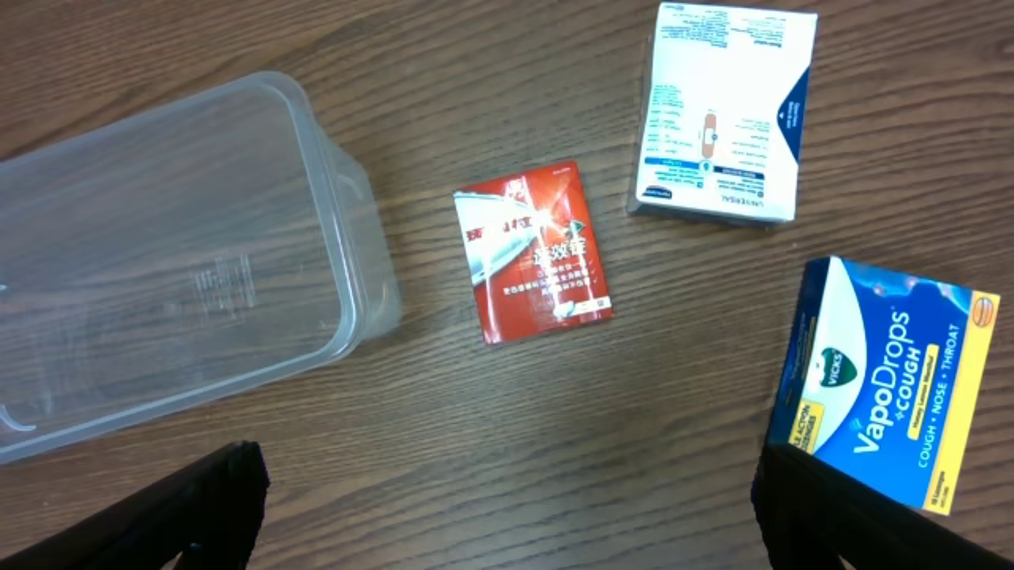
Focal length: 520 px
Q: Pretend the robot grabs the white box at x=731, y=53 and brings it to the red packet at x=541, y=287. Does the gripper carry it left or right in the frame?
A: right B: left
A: B
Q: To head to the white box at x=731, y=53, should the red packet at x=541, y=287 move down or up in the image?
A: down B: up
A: B
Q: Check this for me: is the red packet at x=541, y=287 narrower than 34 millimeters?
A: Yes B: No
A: B
